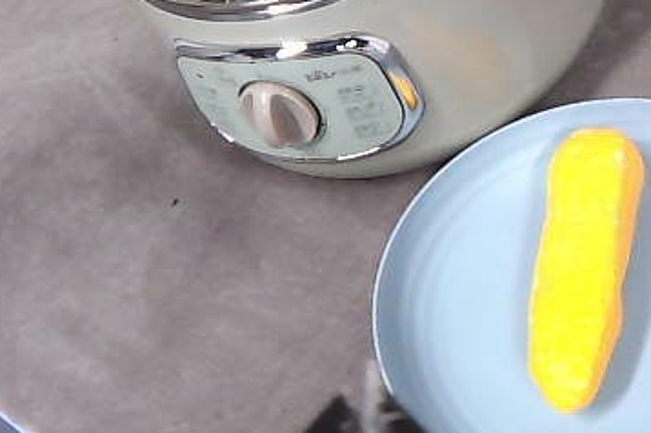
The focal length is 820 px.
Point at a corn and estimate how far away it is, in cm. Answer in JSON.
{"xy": [586, 271], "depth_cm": 33.6}
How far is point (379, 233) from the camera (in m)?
0.43
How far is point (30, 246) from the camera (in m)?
0.52
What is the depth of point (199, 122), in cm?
52.6
